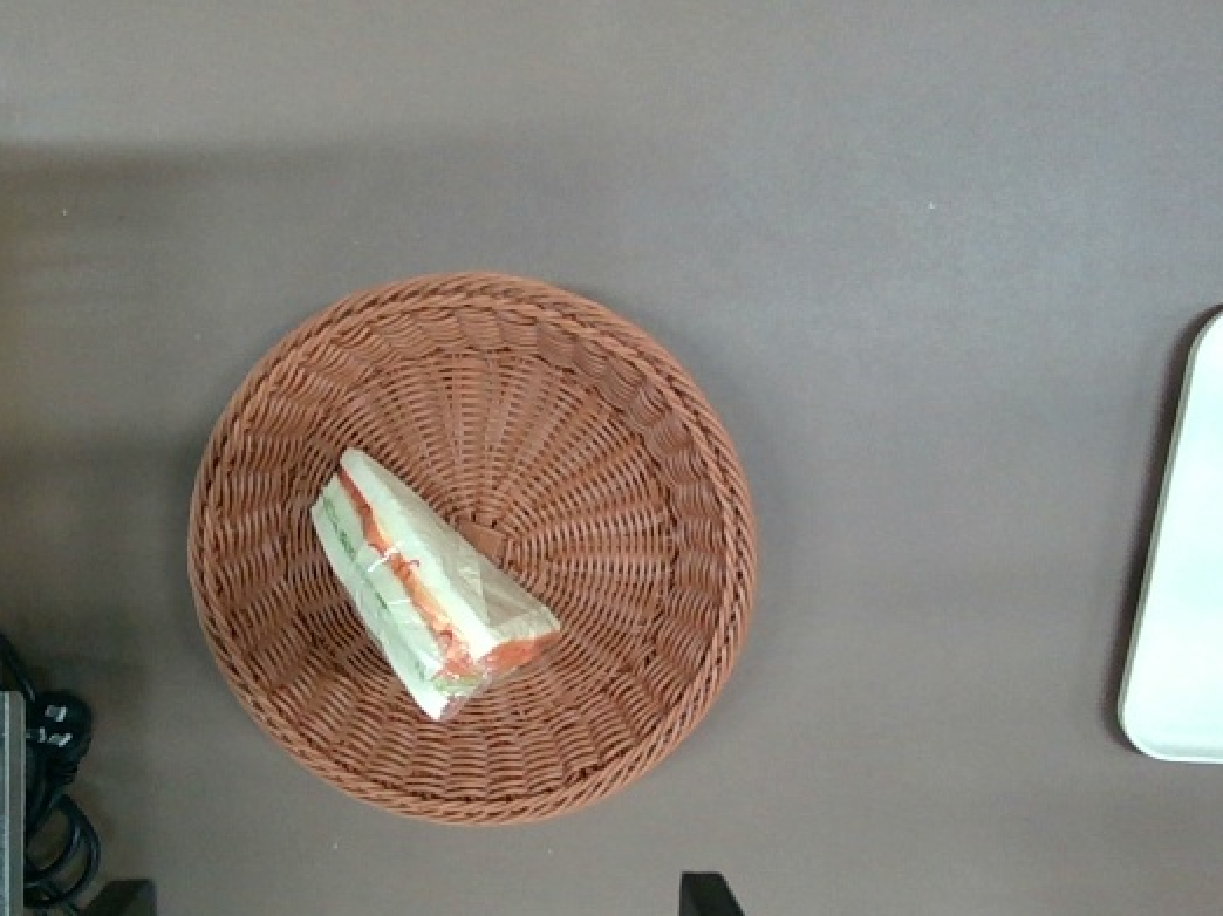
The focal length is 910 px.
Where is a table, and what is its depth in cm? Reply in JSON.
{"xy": [846, 141], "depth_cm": 47.2}
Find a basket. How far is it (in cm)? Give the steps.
Pixel: (589, 352)
Endpoints: (188, 549), (755, 549)
Span in the image = 755 - 188 = 567 px
Real span ≈ 29.2 cm
Distance = focal length × real span / span in the image = 910 × 29.2 / 567 = 46.9 cm
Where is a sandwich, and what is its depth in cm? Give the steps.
Pixel: (432, 584)
Endpoints: (365, 627), (458, 534)
Span in the image = √((458 - 365)² + (627 - 534)²) = 132 px
Real span ≈ 6.6 cm
Distance = focal length × real span / span in the image = 910 × 6.6 / 132 = 45.5 cm
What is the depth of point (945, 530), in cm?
51.4
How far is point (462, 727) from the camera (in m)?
0.532
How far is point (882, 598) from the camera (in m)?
0.523
